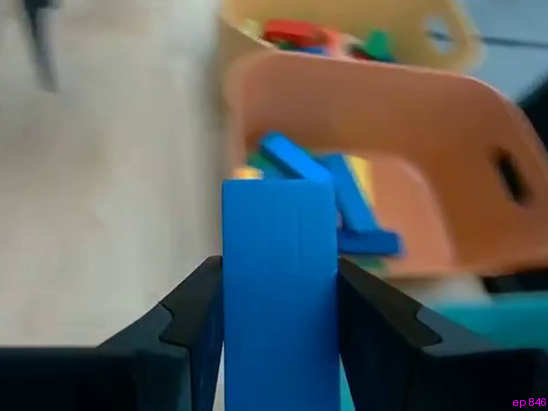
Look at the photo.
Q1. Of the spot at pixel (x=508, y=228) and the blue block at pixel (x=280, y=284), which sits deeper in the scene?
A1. spot at pixel (x=508, y=228)

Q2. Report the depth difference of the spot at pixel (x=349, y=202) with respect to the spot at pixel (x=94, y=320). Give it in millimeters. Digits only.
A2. 86

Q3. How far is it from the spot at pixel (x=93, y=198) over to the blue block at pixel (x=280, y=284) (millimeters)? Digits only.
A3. 287

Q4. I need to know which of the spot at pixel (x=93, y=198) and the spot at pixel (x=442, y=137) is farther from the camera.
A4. spot at pixel (x=442, y=137)

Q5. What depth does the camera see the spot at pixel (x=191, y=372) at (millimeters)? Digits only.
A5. 61

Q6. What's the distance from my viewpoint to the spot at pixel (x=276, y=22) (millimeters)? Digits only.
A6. 447

